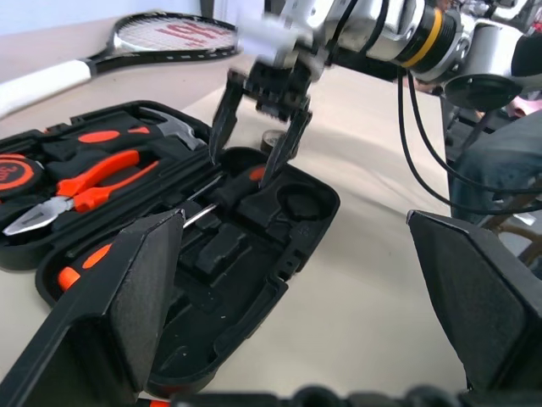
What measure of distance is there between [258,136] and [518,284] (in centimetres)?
36.5

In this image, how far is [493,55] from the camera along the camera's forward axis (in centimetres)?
28.8

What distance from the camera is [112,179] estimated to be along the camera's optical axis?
28.3cm

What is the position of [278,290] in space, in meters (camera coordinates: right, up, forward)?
(0.005, -0.060, 0.235)

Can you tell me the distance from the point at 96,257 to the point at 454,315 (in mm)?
209

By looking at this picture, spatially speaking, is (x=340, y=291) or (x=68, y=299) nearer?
(x=68, y=299)

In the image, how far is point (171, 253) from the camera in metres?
0.09

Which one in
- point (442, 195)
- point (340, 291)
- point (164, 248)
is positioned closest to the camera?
point (164, 248)

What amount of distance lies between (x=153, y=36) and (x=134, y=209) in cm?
45.6

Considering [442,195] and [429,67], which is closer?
[429,67]

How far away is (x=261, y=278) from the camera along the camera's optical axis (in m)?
0.24

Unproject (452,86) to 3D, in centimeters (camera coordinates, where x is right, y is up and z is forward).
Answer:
(17.3, 11.3, 31.6)

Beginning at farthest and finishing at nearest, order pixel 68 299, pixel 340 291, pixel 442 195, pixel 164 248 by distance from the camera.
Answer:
pixel 442 195 > pixel 340 291 > pixel 164 248 > pixel 68 299

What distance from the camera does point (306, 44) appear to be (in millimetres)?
246

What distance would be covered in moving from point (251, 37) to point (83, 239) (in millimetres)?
177

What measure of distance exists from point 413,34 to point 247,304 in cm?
25.4

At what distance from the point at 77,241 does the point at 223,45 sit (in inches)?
20.30

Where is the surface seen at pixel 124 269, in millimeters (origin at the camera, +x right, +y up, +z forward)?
(-29, -13, 66)

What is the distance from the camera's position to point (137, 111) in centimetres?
38.3

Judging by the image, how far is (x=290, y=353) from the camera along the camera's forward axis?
21.6cm

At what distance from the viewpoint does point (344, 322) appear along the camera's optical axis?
24.0 centimetres

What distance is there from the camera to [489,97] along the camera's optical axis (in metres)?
0.31

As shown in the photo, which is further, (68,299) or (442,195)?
(442,195)
